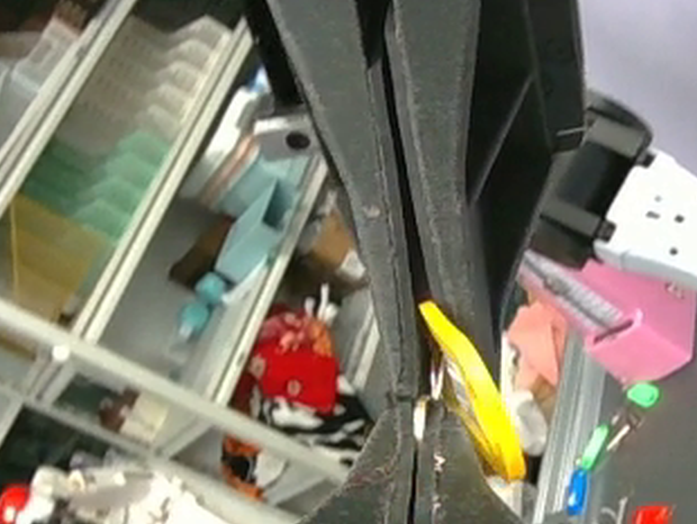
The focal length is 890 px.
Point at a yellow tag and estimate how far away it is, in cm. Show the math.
Location: (480, 403)
Edges: (422, 302), (520, 477)
Size in pixels = sqrt((520 - 422)^2 + (477 - 302)^2) = 201 px
True size ≈ 3.4 cm
Depth = focal length * true size / size in pixels = 890 * 3.4 / 201 = 15.1 cm
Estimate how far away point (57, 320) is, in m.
1.946
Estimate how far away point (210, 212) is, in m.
2.427
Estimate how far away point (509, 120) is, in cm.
17.8
